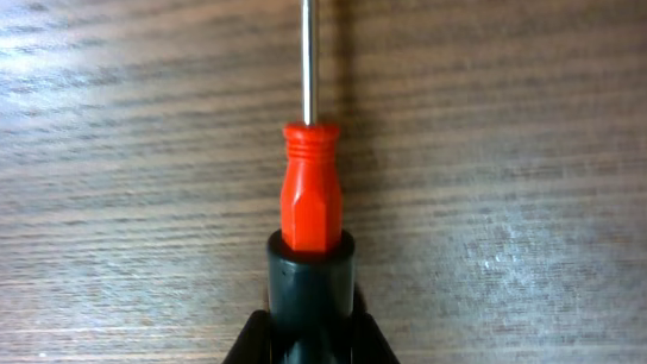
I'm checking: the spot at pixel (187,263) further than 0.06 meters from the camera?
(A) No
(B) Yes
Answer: (B) Yes
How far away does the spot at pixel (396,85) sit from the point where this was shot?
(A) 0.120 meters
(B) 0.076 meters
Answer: (B) 0.076 meters
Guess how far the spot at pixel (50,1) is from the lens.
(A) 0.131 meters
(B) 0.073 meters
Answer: (B) 0.073 meters
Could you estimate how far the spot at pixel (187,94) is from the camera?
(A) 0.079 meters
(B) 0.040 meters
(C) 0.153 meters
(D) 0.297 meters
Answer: (A) 0.079 meters
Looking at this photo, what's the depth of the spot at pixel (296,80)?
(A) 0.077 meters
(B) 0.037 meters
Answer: (A) 0.077 meters
